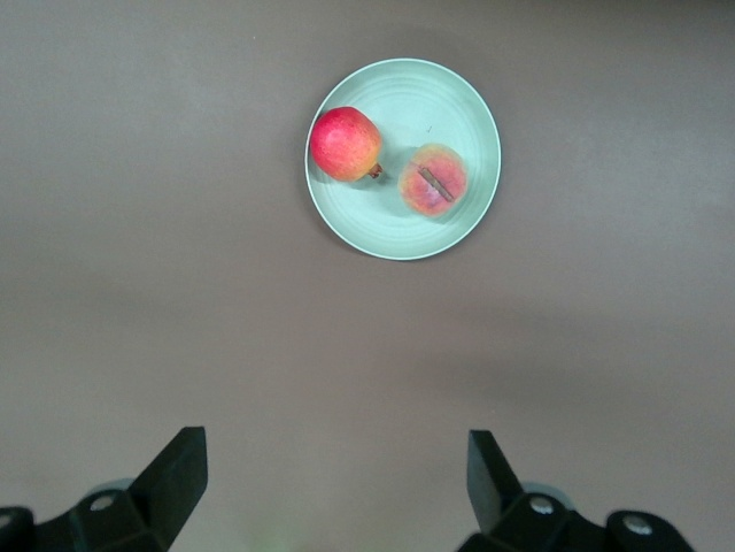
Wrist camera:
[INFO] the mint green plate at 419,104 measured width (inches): 8.9
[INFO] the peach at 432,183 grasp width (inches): 2.7
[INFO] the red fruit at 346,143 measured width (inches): 2.9
